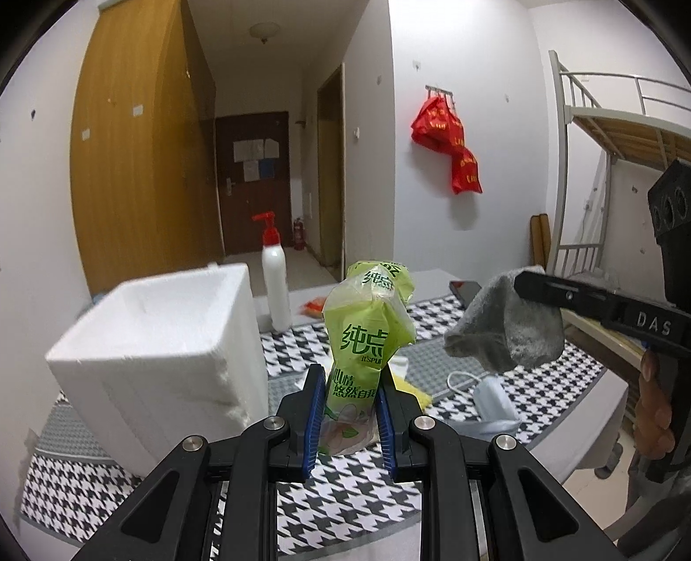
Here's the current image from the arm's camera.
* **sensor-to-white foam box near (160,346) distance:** 13.9 centimetres.
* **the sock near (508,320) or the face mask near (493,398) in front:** The sock.
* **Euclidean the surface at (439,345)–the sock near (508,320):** 27.2 centimetres.
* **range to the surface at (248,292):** 27.2 centimetres.
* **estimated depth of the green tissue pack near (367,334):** 9.0 centimetres.
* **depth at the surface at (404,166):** 138.1 centimetres.
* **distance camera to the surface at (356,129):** 175.4 centimetres.
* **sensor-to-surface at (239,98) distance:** 299.9 centimetres.
